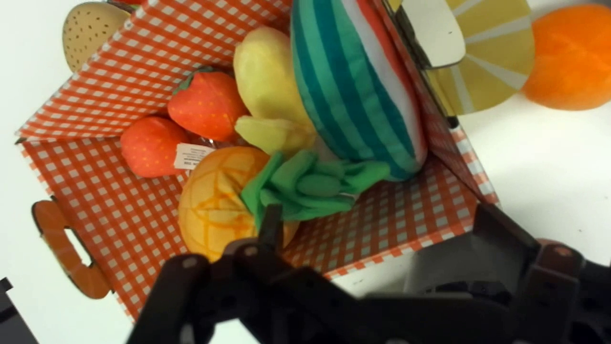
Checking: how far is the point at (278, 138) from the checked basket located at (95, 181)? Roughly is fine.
0.17 m
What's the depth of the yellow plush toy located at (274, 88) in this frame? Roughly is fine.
0.21 m
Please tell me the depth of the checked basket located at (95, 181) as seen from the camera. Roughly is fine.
0.28 m
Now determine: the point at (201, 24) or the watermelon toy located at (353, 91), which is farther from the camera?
the point at (201, 24)
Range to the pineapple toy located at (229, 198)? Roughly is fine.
0.21 m
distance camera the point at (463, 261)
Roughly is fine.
0.21 m
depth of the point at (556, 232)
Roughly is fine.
0.24 m
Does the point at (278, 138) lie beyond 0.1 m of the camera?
yes
